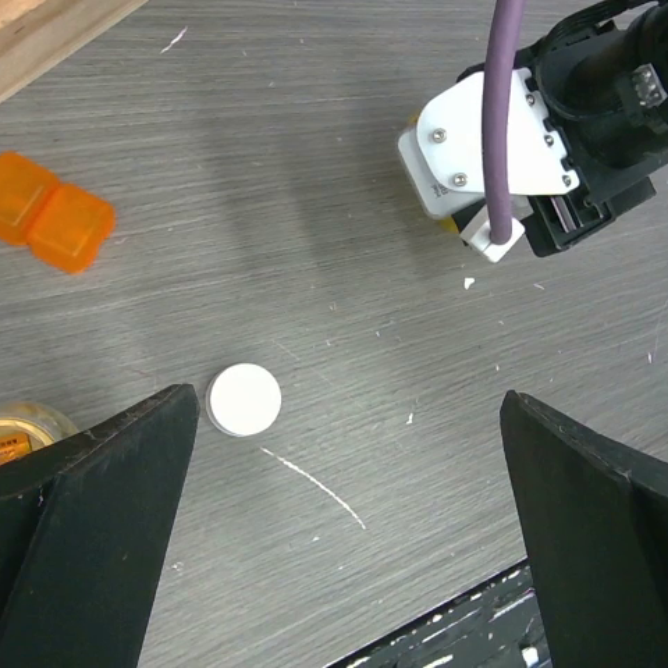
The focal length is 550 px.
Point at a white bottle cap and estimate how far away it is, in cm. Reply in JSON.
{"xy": [245, 393], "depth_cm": 29.5}
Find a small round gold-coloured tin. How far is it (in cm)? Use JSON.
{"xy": [3, 434], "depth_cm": 19.3}
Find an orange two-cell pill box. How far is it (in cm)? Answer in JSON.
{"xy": [18, 202], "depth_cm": 25.4}
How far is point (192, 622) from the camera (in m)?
0.277
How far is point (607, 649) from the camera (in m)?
0.088
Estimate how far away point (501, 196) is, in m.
0.174
